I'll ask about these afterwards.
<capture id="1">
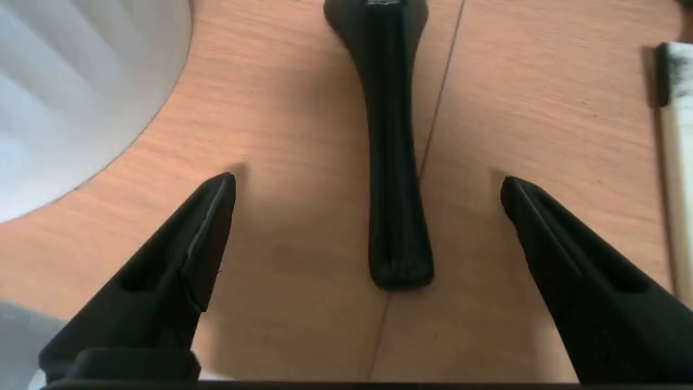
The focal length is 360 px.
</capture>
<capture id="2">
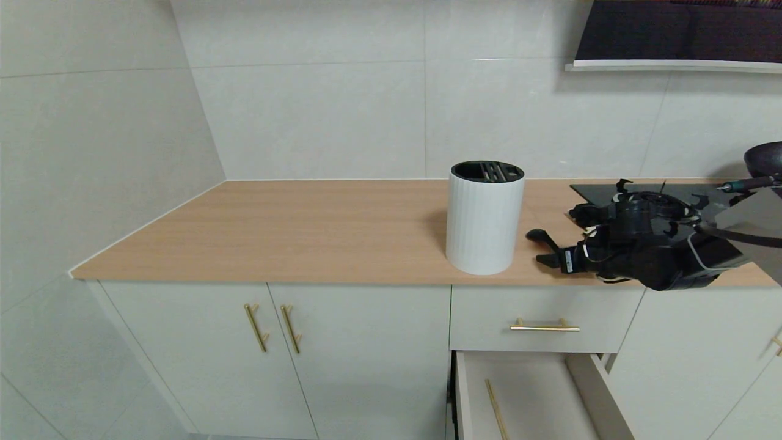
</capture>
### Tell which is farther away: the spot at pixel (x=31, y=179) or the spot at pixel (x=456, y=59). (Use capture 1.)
spot at pixel (x=456, y=59)

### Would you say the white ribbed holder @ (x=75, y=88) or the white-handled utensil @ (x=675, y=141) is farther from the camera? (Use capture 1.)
white-handled utensil

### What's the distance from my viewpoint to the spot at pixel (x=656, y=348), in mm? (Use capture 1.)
62

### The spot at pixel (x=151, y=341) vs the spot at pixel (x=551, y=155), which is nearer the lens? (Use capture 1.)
spot at pixel (x=151, y=341)

